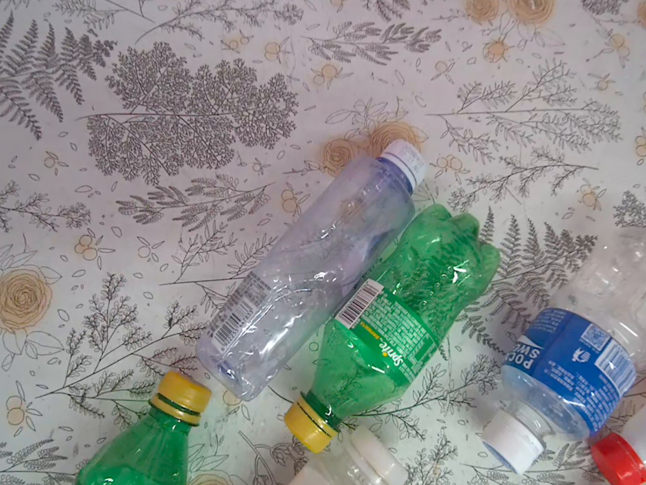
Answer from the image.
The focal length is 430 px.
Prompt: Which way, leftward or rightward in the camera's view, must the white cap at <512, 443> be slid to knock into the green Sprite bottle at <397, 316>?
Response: Leftward

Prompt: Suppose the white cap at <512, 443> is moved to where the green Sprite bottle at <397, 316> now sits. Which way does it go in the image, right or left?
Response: Left

